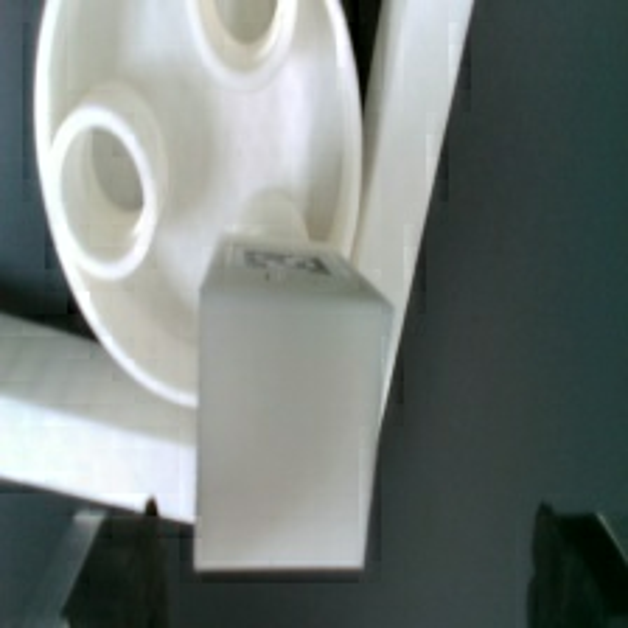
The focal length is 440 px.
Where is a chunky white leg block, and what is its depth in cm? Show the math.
Pixel: (295, 340)
Endpoints: (201, 403), (380, 414)
Apparent size = sqrt((380 - 201)**2 + (414 - 403)**2) = 179 px
True size ~ 3.5 cm
Depth = focal length * true size / apparent size = 440 * 3.5 / 179 = 8.6 cm
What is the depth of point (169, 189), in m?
0.17
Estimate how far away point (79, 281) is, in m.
0.15
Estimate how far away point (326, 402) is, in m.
0.09
